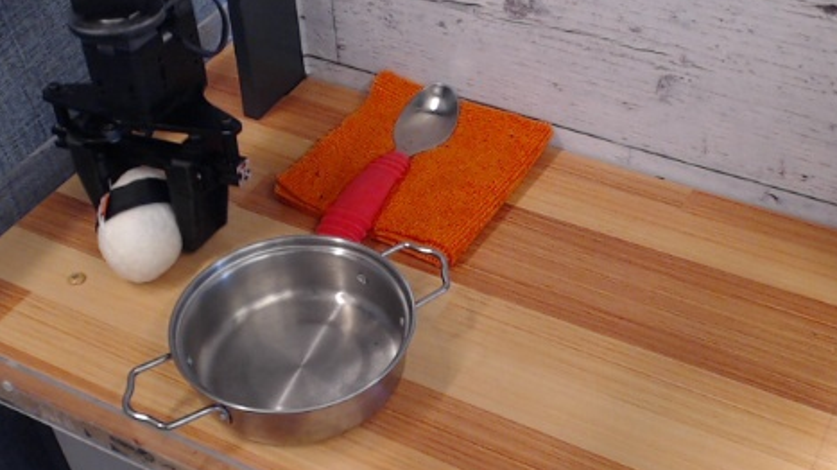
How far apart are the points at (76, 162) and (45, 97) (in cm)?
3.1
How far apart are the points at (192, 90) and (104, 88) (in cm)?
4.0
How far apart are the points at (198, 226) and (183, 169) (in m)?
0.031
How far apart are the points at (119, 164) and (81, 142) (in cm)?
2.8
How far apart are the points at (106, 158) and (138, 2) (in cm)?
8.9
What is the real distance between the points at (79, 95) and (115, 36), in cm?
6.1
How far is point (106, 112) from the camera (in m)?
0.475
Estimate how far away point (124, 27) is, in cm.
43.9
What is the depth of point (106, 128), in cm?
50.3
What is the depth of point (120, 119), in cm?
47.3
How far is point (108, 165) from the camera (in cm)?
50.6
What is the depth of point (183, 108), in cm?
47.9
